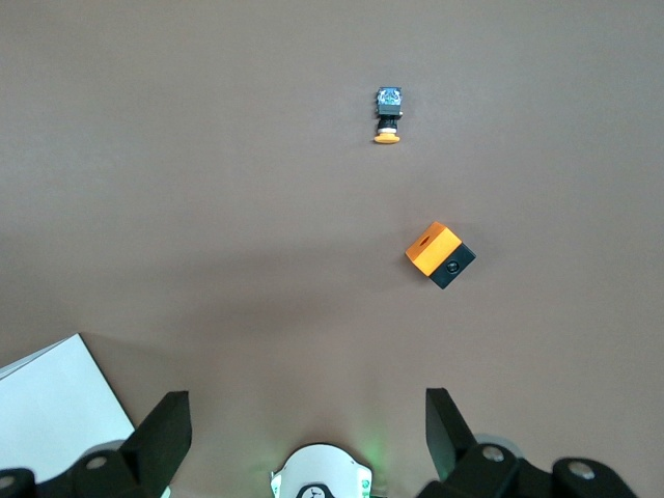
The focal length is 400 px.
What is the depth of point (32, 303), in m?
0.689
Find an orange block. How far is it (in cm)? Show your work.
Position in the image: (434, 246)
Opposite edges: (415, 265), (450, 230)
Size in pixels = √((450 - 415)² + (265 - 230)²) = 49 px
Real size ≈ 7.0 cm
Distance = focal length × real size / size in pixels = 400 × 7.0 / 49 = 57.1 cm
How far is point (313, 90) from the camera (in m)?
0.613
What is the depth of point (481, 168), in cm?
63.0
